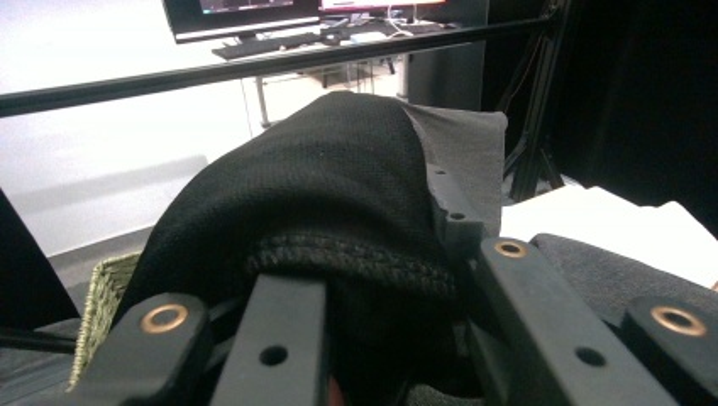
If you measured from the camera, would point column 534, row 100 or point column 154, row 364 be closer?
point column 154, row 364

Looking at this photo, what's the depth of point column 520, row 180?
163 cm

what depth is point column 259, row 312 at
6 cm

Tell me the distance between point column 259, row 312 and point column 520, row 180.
173 cm

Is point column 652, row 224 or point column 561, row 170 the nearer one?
point column 652, row 224

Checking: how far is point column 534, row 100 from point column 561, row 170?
34 cm

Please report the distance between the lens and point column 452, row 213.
9 cm

